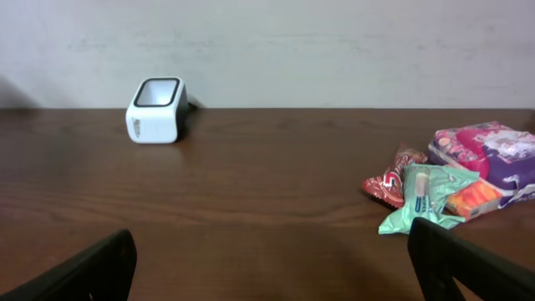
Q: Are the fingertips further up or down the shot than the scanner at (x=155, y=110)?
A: down
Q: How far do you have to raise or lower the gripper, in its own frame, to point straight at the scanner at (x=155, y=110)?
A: 2.4 in down
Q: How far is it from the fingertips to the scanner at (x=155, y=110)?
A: about 16.6 in
